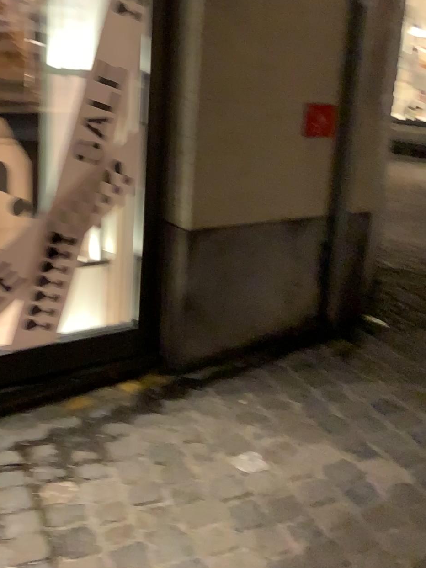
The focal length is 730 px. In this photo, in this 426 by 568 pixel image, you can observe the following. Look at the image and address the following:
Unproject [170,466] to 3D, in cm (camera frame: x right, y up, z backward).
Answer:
(-12, -50, -207)

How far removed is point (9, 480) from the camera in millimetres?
1990

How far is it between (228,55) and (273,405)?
1157 mm

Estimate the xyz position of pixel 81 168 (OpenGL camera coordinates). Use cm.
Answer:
(-42, 37, -233)

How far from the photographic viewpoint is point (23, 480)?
1992 millimetres

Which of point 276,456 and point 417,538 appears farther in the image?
point 276,456

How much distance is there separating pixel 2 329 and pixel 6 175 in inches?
83.2

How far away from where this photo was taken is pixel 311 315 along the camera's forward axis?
293 centimetres

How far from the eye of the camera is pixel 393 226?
14.2 ft

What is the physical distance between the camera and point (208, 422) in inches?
89.8

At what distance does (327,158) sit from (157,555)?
5.31 ft

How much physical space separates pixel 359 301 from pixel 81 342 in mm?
1215

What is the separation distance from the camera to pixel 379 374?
2542mm

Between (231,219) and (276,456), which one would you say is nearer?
(276,456)

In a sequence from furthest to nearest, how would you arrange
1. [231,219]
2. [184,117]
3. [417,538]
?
[231,219] > [184,117] > [417,538]

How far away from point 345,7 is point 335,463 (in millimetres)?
1614

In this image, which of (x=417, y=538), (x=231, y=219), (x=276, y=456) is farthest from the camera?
(x=231, y=219)

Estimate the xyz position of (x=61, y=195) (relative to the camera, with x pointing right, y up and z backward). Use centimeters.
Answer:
(-48, 28, -228)

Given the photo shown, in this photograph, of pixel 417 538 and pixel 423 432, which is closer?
pixel 417 538

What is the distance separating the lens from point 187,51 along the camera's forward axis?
89.5 inches

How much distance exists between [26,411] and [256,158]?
3.76ft

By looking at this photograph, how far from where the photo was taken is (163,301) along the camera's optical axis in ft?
8.31

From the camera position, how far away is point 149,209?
248cm
